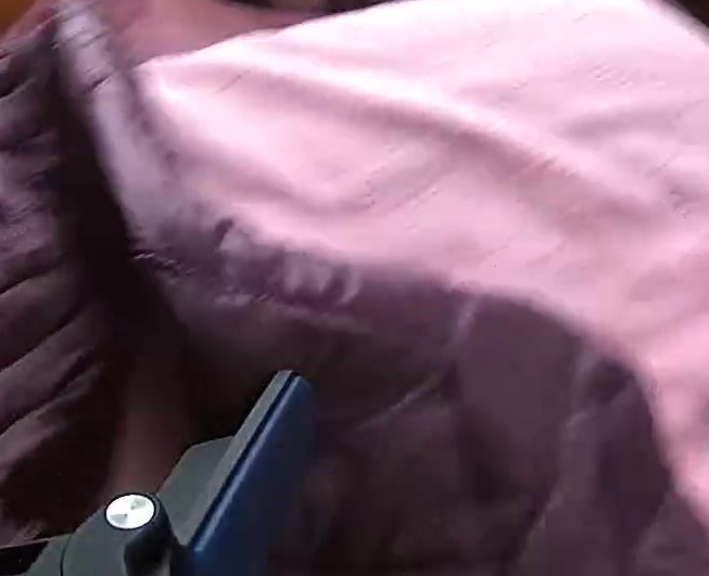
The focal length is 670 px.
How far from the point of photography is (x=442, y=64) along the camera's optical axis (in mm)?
422

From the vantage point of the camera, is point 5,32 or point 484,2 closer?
point 484,2

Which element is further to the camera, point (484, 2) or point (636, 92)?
point (484, 2)

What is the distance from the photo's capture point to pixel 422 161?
0.36 metres

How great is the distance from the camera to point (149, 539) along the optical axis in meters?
0.07

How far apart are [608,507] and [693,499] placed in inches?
1.21

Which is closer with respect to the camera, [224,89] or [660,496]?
[660,496]

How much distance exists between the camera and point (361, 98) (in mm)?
400

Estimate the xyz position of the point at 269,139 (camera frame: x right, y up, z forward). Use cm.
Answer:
(-5.0, 8.3, 38.2)

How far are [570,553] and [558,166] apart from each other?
0.21 meters

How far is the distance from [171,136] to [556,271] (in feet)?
0.79

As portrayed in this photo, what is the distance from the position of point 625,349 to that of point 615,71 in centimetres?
23.7

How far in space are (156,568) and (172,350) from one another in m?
0.23

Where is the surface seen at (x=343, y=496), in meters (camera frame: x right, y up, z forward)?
(-0.006, -0.074, 0.235)

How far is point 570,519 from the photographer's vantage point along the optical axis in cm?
21.7

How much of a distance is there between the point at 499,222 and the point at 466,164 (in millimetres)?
49

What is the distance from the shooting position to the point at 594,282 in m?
0.29

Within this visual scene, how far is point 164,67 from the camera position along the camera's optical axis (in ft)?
1.48

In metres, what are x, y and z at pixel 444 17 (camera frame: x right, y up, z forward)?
(0.061, 0.197, 0.467)

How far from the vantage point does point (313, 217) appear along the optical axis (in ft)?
1.09

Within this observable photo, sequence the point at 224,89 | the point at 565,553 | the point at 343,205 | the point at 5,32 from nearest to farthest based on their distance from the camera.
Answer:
the point at 565,553 < the point at 343,205 < the point at 224,89 < the point at 5,32

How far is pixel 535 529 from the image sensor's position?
218 millimetres

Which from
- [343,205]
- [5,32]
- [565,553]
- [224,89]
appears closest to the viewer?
[565,553]
